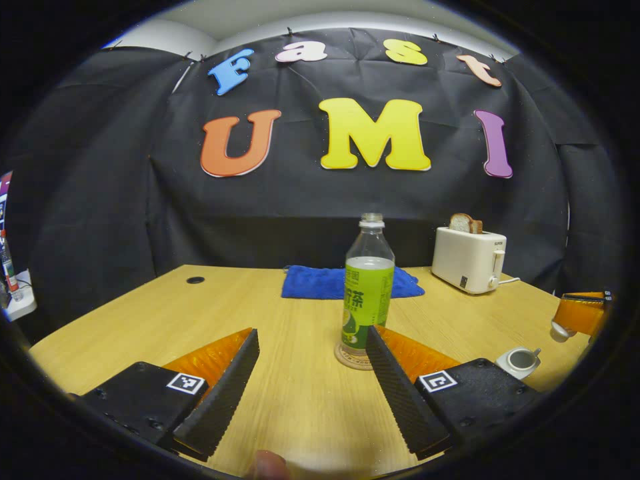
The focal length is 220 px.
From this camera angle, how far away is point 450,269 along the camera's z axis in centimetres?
46.0

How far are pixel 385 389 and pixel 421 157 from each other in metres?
0.647

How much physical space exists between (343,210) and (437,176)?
317mm

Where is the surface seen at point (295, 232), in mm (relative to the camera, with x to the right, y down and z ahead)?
(-70, -25, 601)

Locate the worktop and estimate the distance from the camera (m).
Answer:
(163, 321), 0.279 m

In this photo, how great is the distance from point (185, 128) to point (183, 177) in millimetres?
247

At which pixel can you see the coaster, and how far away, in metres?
(353, 359), 0.226 metres

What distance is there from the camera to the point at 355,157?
560 mm

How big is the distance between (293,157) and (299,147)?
39 mm

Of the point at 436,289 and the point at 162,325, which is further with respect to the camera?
the point at 436,289

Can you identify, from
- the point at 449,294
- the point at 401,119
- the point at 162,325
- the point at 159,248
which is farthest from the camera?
the point at 159,248

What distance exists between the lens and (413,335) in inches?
10.84

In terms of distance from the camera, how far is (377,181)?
562 millimetres

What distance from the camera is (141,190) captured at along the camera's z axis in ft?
1.743

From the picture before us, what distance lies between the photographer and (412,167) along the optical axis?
54.5 cm

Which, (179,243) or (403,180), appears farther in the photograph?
(179,243)

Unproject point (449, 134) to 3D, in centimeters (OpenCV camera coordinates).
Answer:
(42.9, -39.4, 51.4)

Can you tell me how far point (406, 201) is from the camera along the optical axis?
56.0 cm

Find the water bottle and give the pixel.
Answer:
[369, 287]

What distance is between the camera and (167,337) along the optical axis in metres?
0.236

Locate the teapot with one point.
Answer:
(521, 360)
